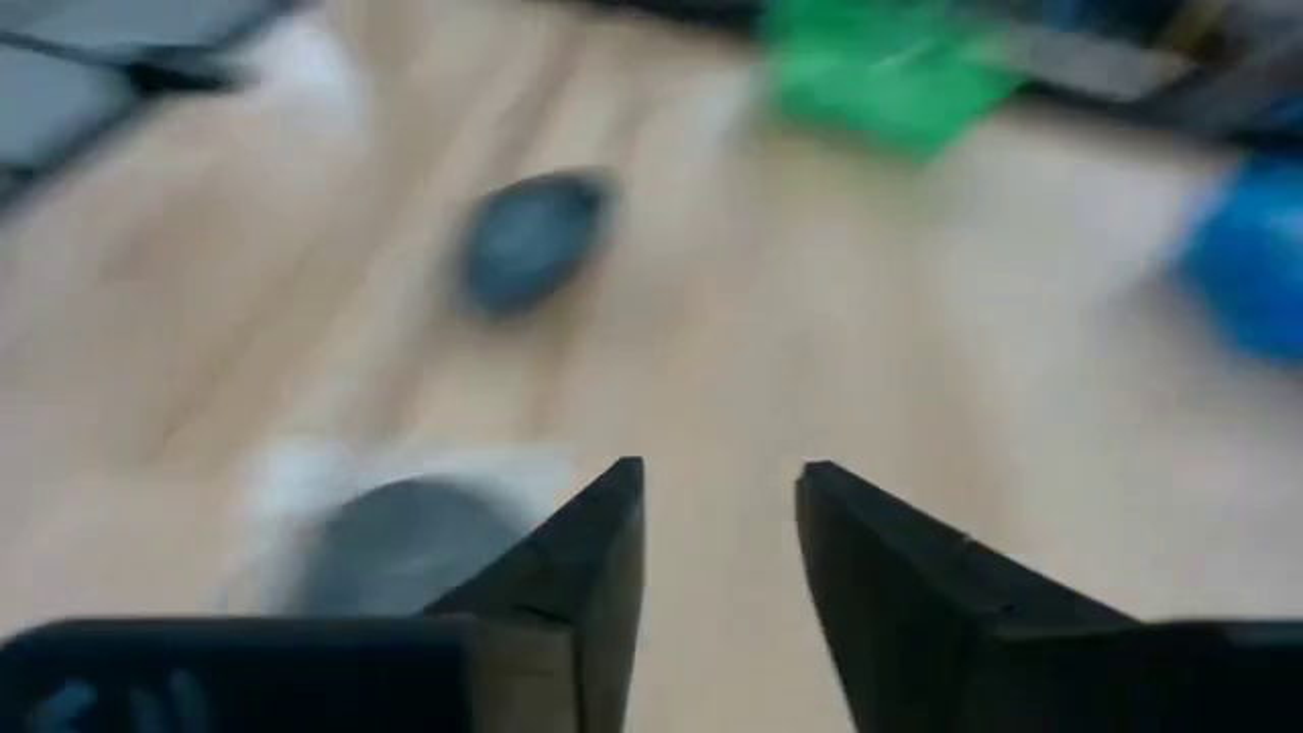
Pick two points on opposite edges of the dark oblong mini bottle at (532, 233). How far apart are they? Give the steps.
True span ≈ 4.7 cm
Edges: (499, 189), (567, 281)
Span in the image = √((567 - 499)² + (281 - 189)²) = 114 px
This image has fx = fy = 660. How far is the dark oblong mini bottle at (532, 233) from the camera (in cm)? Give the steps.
Depth = focal length · true span / span in the image = 660 · 4.7 / 114 = 27.2 cm
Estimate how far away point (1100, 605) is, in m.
0.060
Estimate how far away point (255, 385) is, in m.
0.228
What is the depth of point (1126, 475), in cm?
28.2
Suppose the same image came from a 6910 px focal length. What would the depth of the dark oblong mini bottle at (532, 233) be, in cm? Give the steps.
Depth = focal length · true span / span in the image = 6910 · 4.7 / 114 = 284.9 cm
